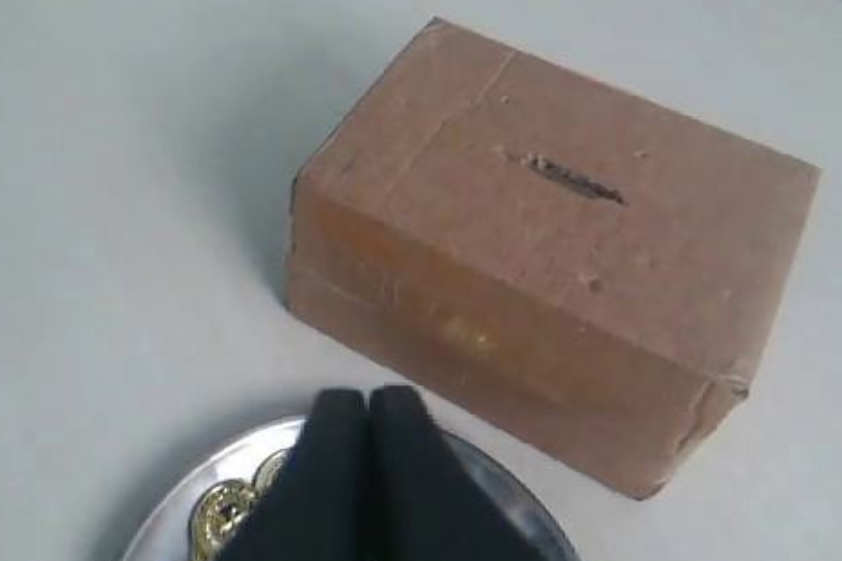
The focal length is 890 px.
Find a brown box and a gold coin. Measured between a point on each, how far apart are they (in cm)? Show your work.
Brown box: pixel (545, 245), depth ≈ 36.5 cm
Gold coin: pixel (223, 507), depth ≈ 38.8 cm
Gap in the image plane ≈ 17.7 cm
Depth gap = 38.8 - 36.5 = 2.3 cm
Straight-line distance = √(gap in the image plane² + depth gap²) = √(17.7² + 2.3²) = 17.8 cm
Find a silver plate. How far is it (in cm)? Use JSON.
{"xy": [160, 547], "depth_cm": 37.6}
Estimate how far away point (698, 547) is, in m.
0.397
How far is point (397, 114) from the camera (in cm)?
40.7
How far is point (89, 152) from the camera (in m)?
0.522
